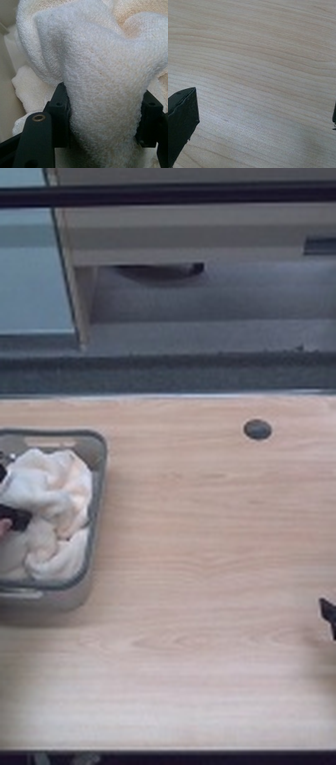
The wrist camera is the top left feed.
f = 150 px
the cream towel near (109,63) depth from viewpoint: 7.6 centimetres
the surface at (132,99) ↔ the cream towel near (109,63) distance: 2.1 centimetres
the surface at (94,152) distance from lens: 7.8 centimetres
